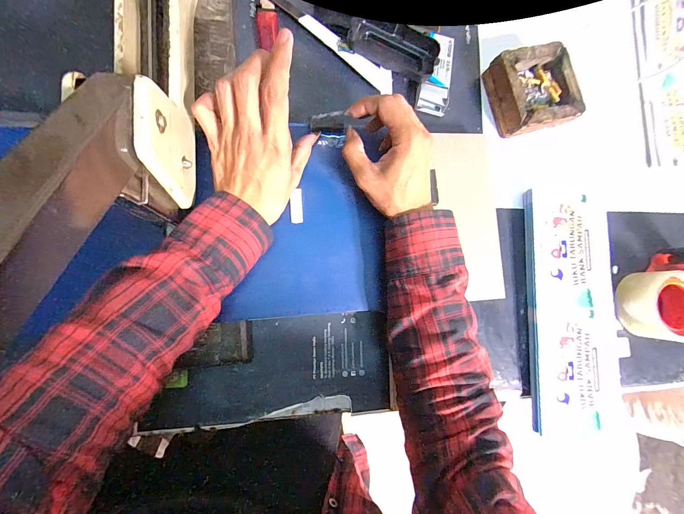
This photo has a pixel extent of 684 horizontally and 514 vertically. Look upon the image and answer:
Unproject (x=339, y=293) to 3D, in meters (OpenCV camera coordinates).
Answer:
(-0.003, 0.040, 0.333)

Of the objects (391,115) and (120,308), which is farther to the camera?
(391,115)

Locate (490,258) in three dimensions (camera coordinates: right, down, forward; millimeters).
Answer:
(183, 1, 376)

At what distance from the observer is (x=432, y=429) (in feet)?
0.947

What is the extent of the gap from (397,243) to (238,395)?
0.766ft

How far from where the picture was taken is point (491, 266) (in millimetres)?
374

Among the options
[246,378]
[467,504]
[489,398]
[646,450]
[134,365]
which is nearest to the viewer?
[134,365]

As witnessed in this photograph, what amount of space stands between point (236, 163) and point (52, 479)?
0.229 meters

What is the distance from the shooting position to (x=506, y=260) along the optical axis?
0.398m

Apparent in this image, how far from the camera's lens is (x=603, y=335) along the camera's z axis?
39.2cm

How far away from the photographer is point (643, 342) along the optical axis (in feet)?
1.354

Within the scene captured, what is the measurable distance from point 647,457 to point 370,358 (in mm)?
1830

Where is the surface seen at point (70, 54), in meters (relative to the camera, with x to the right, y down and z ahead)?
(-0.296, -0.220, 0.334)

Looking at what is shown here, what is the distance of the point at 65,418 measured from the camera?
0.169m

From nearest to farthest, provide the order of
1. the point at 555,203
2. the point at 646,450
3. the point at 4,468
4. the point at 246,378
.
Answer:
the point at 4,468 < the point at 246,378 < the point at 555,203 < the point at 646,450

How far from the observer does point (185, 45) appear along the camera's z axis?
0.883ft

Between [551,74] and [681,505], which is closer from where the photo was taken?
[551,74]

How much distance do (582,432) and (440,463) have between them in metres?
1.416

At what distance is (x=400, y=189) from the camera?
11.47 inches

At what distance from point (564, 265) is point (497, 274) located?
3.94 inches

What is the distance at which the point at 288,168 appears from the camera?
0.887 ft

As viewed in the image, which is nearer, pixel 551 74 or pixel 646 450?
pixel 551 74

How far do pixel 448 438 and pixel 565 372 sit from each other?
20.8 cm
